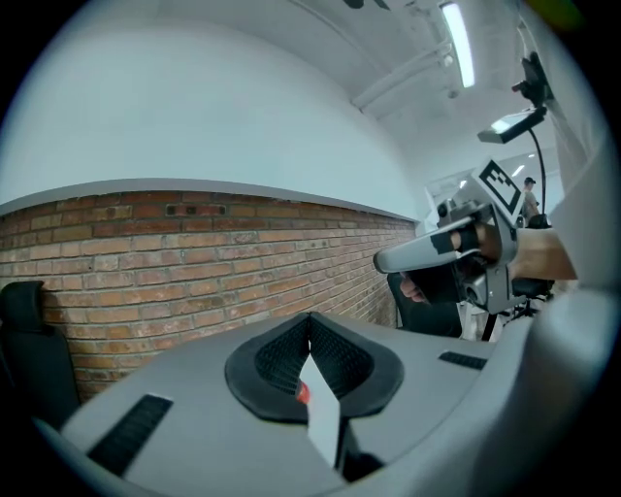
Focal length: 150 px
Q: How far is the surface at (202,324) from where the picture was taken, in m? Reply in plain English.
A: From the viewpoint of this photo, the surface at (202,324) is 0.416m away.
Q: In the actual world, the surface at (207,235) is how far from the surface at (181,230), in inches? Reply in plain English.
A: In the real scene, the surface at (207,235) and the surface at (181,230) are separated by 3.7in, point to point.
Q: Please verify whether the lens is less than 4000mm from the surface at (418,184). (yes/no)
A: yes
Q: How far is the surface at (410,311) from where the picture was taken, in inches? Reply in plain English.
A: The distance from the camera to the surface at (410,311) is 32.9in.
